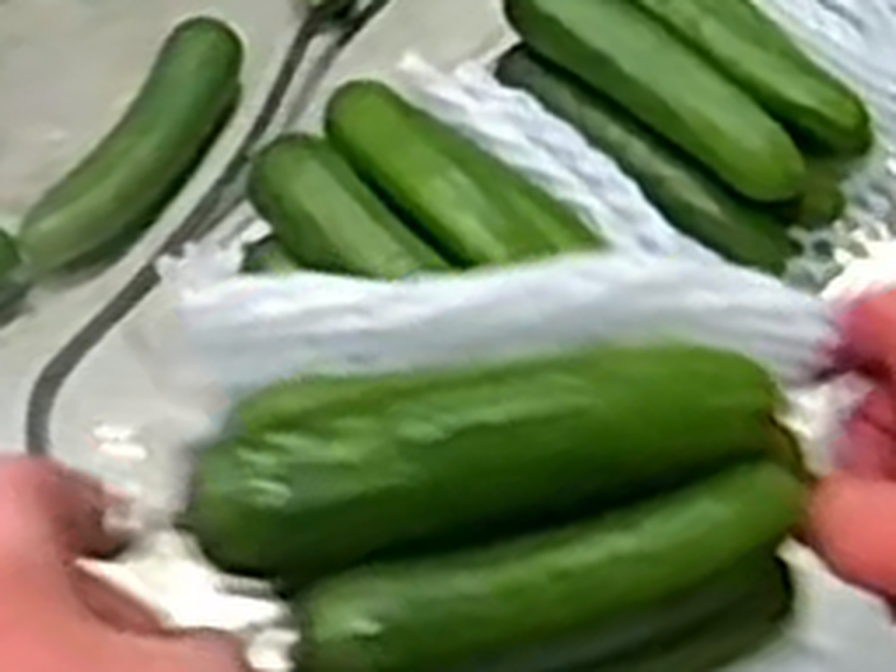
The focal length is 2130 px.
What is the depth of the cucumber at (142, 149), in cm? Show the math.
Endpoints: (236, 32), (36, 281)
Actual size ≈ 12.0 cm
Size in pixels = √((236 - 36)² + (281 - 32)²) = 319 px
Distance = focal length · actual size / size in pixels = 2130 · 12.0 / 319 = 80.1 cm
